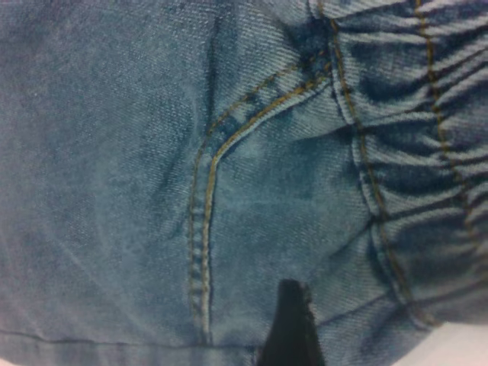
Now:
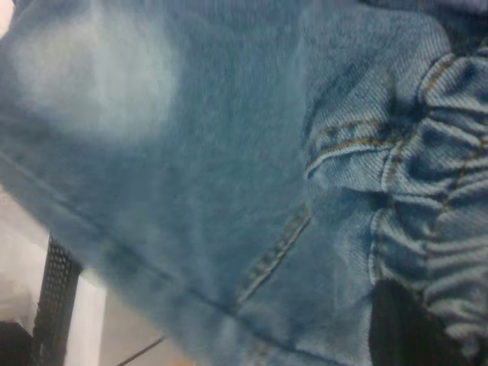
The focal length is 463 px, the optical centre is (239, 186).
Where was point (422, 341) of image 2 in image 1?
on the gripper
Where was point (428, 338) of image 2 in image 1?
on the gripper
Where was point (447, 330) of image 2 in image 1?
on the gripper
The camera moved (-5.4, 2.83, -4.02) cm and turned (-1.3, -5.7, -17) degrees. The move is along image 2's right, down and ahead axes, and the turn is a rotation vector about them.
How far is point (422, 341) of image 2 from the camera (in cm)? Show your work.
Match in image 1: it moves with the camera, so can't triangulate
Depth ≈ 9.2 cm
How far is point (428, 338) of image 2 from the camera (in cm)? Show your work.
Match in image 1: it moves with the camera, so can't triangulate
Depth ≈ 9.3 cm
